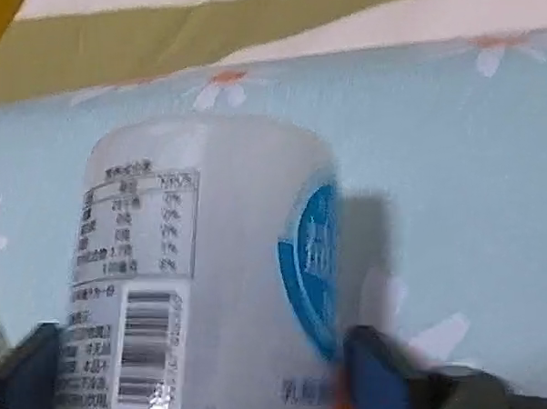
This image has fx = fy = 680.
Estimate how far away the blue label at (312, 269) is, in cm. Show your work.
True span ≈ 1.1 cm
Edge pixels: (279, 269), (335, 269)
Apparent span = 335 - 279 = 56 px
Depth = focal length × true span / apparent span = 680 × 1.1 / 56 = 13.4 cm
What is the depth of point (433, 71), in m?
0.182
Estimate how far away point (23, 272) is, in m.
0.207
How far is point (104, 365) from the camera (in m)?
0.121
